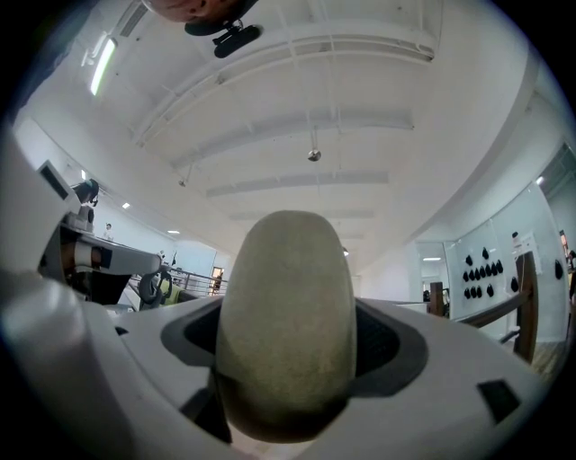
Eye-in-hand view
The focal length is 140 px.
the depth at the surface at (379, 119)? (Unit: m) 1.649m
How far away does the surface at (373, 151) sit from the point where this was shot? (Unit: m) 2.325m
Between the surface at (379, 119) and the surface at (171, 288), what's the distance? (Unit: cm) 327.4cm
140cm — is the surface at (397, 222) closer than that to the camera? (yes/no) no
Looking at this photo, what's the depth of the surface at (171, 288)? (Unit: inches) 21.4in
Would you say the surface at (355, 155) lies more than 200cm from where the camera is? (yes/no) yes
